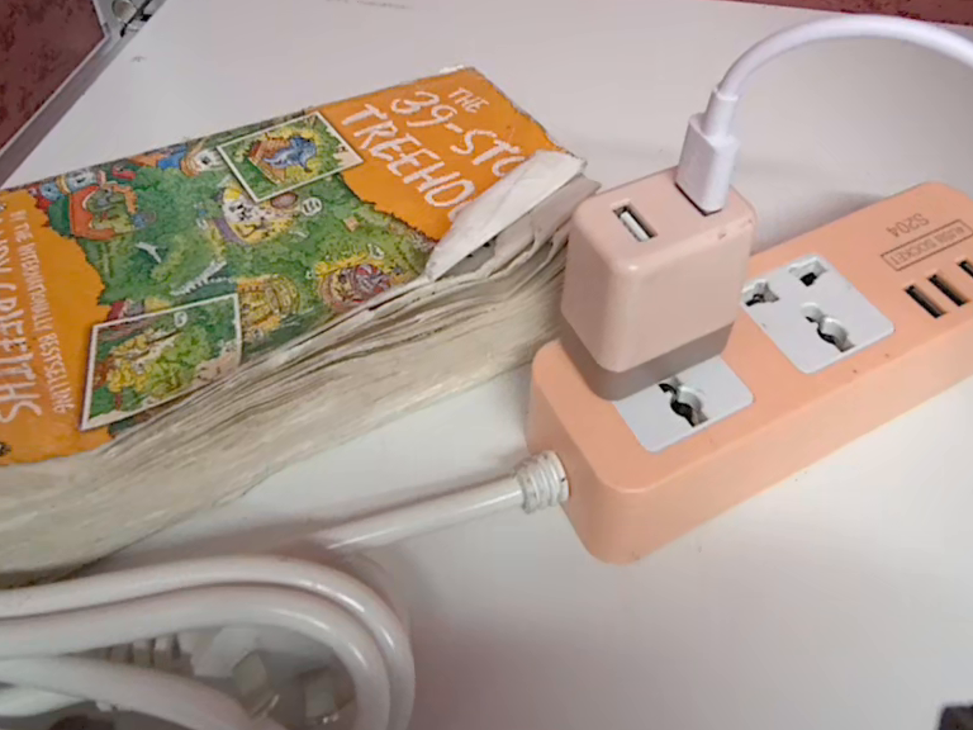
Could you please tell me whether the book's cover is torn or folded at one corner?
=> Yes, it is.
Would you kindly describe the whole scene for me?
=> A worn, thick paperback with an orange and green illustrated cover lies on a white surface. To its right is a peach-coloured power strip with a pinkish charger on top and a white cable plugged into the charger. The strip's thick white cord is coiled in the lower left.
I'm curious how wide the charger block at (x=655, y=288) is. I need it in mm.
=> 45
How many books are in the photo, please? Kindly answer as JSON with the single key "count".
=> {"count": 1}
Measure how far the power strip at (x=835, y=368) and the charger block at (x=655, y=288) are from each other. I need it in mm.
=> 67
